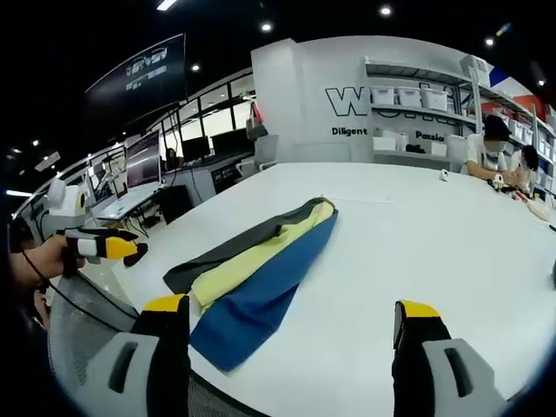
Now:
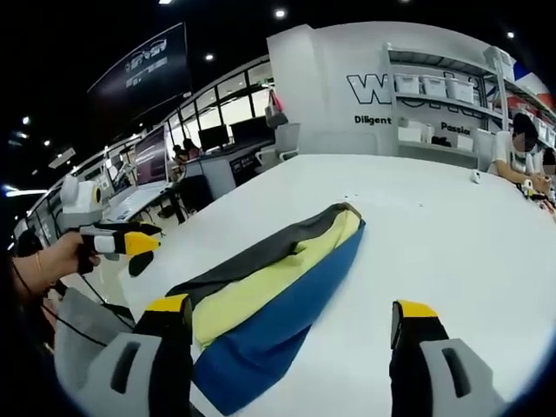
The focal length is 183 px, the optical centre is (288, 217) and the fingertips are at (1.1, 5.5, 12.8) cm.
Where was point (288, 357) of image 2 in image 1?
[281, 311]
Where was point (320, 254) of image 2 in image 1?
[299, 233]
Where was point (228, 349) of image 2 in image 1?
[227, 308]
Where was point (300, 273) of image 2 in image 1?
[283, 246]
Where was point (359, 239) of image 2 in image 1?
[333, 223]
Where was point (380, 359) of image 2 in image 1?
[359, 324]
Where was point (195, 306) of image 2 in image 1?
[194, 280]
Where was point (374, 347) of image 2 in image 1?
[354, 310]
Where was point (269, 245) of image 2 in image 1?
[256, 231]
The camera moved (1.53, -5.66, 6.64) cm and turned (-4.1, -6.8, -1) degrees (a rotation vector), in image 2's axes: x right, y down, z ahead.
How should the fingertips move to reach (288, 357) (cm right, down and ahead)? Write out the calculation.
Match in image 1: (281, 311)
Lens distortion: too large to triangulate
Depth ≈ 18.0 cm
Right of the camera ≈ 0.0 cm
Down from the camera ≈ 17.5 cm
From the fingertips = (right, down, depth) - fingertips = (0.0, 17.5, 18.0) - (1.1, 5.5, 12.8) = (-1.1, 12.0, 5.2) cm
Is that point where the fingertips would close? no
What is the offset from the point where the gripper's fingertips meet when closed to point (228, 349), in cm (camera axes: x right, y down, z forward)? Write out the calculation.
Match in image 1: (227, 308)
Lens distortion: too large to triangulate
Depth ≈ 18.2 cm
Right of the camera ≈ -7.7 cm
Down from the camera ≈ 17.1 cm
From the fingertips = (right, down, depth) - fingertips = (-7.7, 17.1, 18.2) - (1.1, 5.5, 12.8) = (-8.8, 11.6, 5.4) cm
Is that point where the fingertips would close? no
